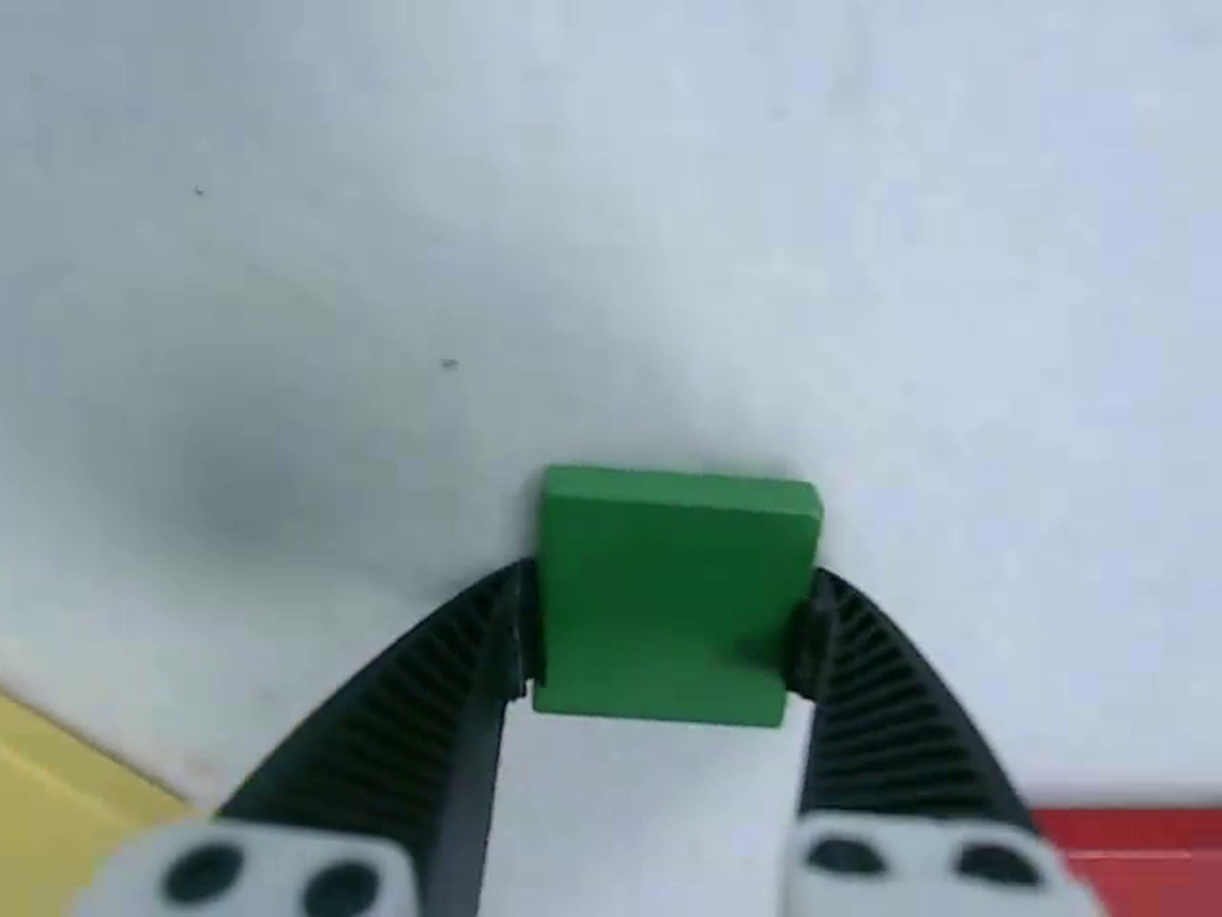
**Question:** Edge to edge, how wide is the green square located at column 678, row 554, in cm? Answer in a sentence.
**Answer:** The green square located at column 678, row 554 is roughly 3.7 cm across.

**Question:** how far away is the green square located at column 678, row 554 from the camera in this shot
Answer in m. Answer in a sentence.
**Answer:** The green square located at column 678, row 554 appears at a camera distance of 0.109 m.

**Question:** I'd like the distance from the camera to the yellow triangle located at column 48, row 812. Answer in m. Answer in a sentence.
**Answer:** In this image, the depth of the yellow triangle located at column 48, row 812 is roughly 0.132 m.

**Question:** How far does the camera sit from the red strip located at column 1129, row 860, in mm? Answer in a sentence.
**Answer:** The z-distance from the camera to the red strip located at column 1129, row 860 is 131 mm.

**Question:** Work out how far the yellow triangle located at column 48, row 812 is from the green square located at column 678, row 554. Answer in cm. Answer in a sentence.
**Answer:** The actual distance between the yellow triangle located at column 48, row 812 and the green square located at column 678, row 554 is close to 10.7 cm.

